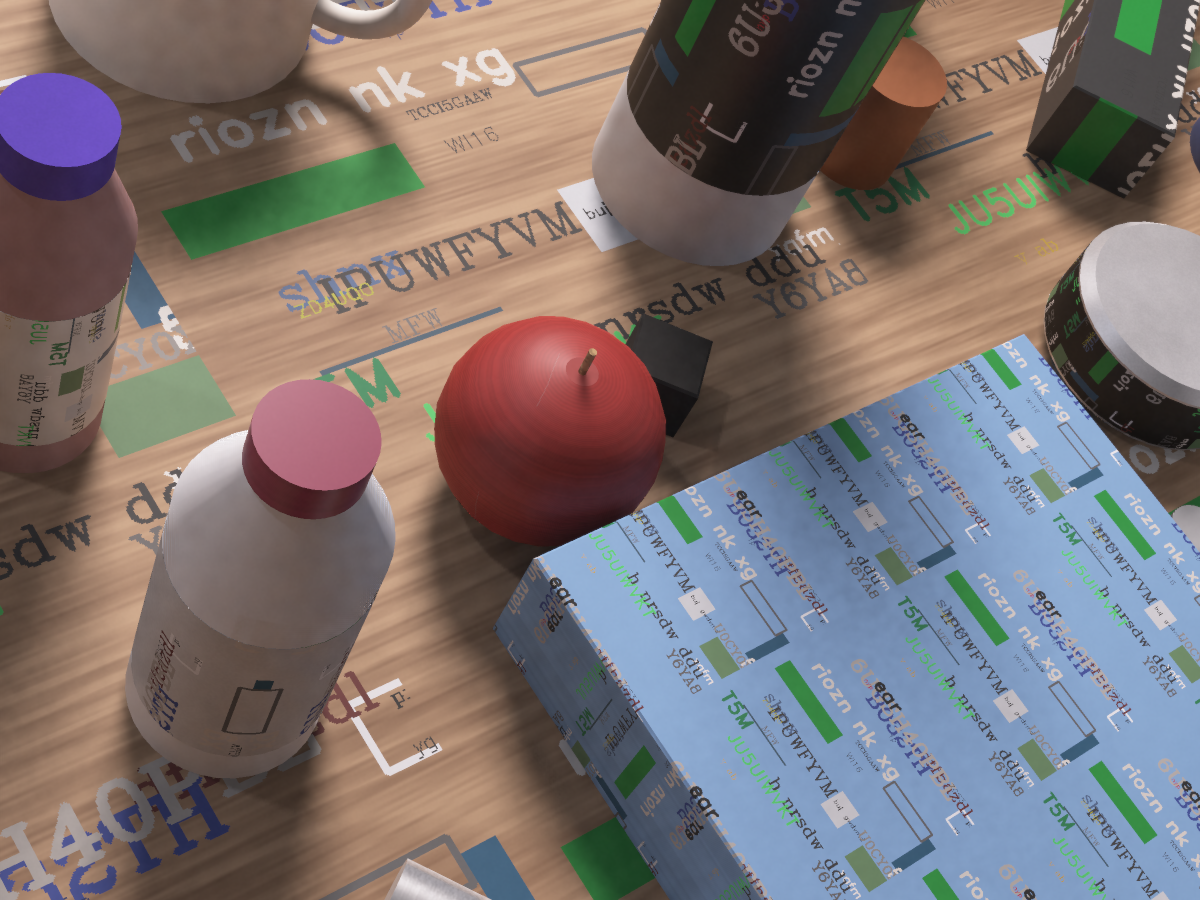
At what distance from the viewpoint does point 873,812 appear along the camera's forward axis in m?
0.539

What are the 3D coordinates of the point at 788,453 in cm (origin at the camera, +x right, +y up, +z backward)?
(5.8, -0.1, -59.9)

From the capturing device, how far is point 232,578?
454 millimetres

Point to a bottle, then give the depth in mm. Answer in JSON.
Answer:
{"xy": [261, 583], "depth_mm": 454}

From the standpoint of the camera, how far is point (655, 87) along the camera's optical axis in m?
0.648

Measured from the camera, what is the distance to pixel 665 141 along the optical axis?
654 mm

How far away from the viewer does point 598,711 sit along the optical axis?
0.550 meters

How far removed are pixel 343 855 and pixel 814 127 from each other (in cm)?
27.9

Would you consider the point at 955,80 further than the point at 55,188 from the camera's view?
Yes

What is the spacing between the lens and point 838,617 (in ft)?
1.875

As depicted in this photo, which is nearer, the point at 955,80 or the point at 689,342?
the point at 689,342

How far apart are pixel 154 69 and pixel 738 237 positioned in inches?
8.14

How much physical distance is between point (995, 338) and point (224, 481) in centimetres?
35.7

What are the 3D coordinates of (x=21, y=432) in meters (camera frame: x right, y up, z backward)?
(-0.163, 0.005, -0.545)

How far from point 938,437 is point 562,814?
0.174 meters

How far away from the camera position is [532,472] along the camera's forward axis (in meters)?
0.558

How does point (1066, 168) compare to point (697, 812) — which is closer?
point (697, 812)

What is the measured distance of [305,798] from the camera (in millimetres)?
537
